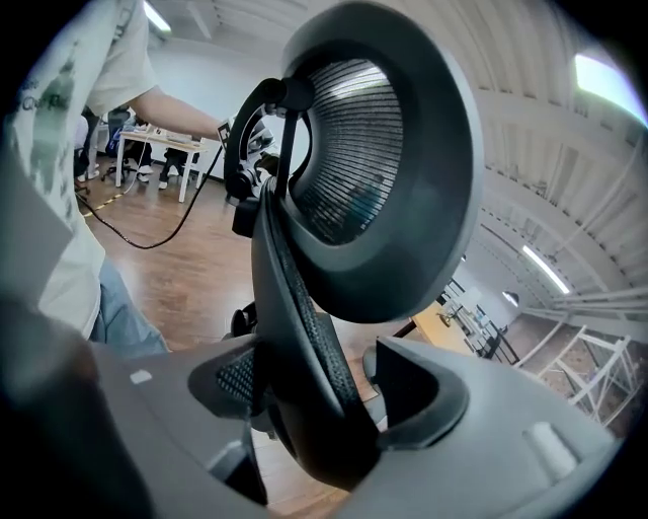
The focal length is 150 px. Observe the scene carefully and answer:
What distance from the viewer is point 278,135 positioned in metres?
2.57

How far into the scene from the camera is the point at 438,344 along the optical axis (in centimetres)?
74.5

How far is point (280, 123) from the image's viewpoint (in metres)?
2.43

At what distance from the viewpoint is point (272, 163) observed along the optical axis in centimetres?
35.8
